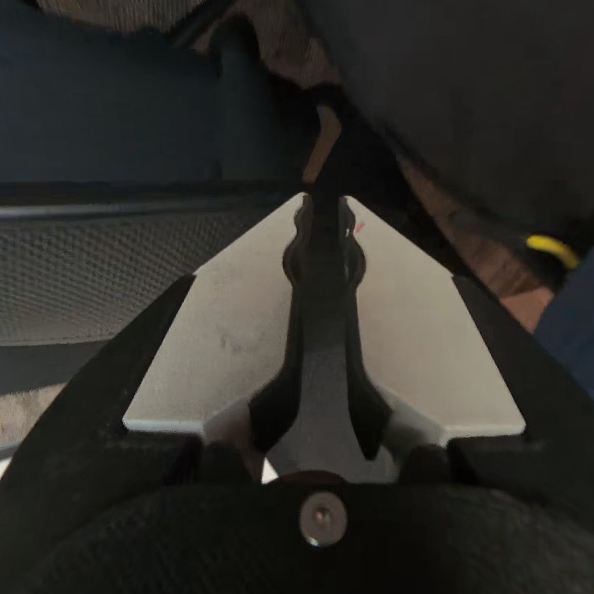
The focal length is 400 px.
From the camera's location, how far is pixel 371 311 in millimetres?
86

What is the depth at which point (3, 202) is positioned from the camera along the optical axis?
0.125m

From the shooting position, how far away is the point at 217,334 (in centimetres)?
8.3

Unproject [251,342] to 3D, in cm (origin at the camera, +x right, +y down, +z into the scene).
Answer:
(-0.8, 0.8, 8.2)

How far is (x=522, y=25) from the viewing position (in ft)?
0.411

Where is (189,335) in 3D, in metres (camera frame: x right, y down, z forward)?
(-0.021, 0.006, 0.084)

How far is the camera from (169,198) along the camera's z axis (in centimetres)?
14.4

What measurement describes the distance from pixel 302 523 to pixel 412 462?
0.018 meters

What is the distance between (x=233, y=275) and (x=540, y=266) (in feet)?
0.571

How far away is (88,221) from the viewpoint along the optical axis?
0.446 ft

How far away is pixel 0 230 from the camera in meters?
0.129

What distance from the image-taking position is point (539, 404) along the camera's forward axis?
0.223 feet

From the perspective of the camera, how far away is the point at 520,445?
0.208 feet

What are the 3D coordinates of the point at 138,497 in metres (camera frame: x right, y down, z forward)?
(-0.021, 0.026, 0.061)

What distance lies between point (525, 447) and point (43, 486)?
70mm
